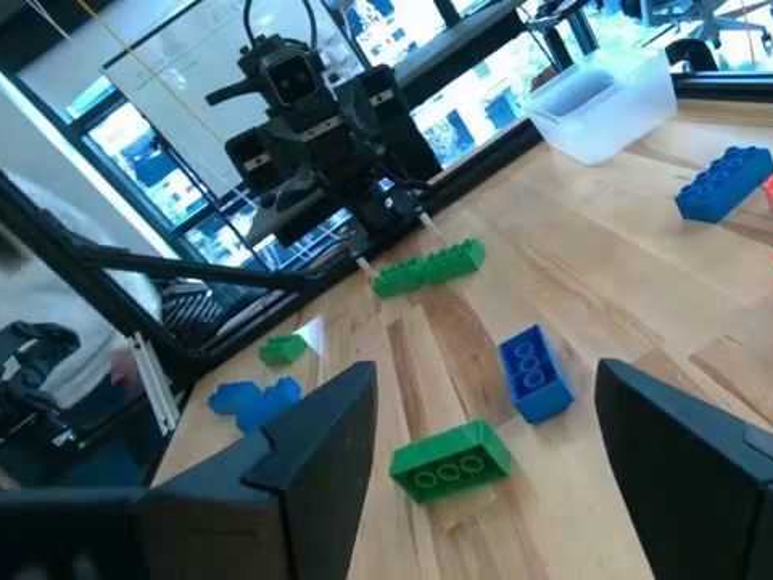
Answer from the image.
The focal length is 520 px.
Query: If you flipped this picture across its vertical axis, on which side of the blue block at (739, 171) would the green block at (459, 459) be: right or left?
(A) right
(B) left
Result: A
Query: Taking horizontal pixel position as a number rising toward the right, does the blue block at (739, 171) score lower than the green block at (459, 459)?
(A) yes
(B) no
Result: B
